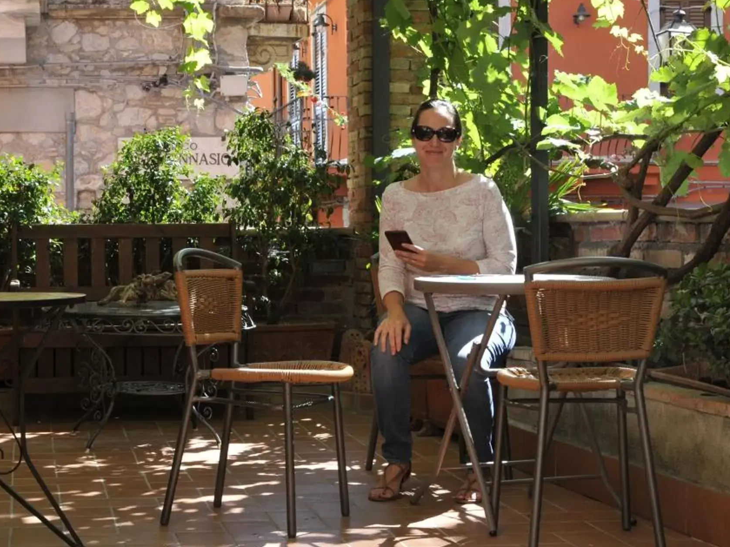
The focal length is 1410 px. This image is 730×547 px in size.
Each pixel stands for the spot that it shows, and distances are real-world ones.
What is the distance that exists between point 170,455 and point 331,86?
16.5 meters

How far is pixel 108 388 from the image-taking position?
6914mm

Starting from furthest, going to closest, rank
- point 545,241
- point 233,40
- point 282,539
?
point 233,40 → point 545,241 → point 282,539

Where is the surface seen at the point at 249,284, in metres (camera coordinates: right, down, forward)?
(-0.66, 0.06, 8.07)

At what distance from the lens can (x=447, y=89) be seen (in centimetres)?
708

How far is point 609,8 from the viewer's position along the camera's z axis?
7949 mm

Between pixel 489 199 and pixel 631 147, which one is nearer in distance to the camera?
pixel 489 199

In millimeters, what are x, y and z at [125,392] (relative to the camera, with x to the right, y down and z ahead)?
(-1161, 580, 6808)

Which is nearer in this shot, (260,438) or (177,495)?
(177,495)

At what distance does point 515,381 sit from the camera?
4574mm

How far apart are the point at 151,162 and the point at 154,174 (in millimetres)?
78

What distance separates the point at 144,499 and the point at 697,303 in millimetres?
2116

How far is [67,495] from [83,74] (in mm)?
8656

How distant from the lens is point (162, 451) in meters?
6.36

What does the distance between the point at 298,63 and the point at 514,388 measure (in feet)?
29.5

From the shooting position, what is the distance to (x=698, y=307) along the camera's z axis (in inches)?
181

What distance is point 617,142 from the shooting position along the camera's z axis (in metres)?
14.4

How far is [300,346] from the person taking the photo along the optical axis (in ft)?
26.2

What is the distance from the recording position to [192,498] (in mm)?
5237

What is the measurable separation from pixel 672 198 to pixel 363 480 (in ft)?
5.71

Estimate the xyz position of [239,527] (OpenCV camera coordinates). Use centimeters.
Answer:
(-42, 86, 478)

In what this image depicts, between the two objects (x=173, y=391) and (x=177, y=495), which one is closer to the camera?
(x=177, y=495)

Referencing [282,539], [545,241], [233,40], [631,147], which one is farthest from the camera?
[233,40]
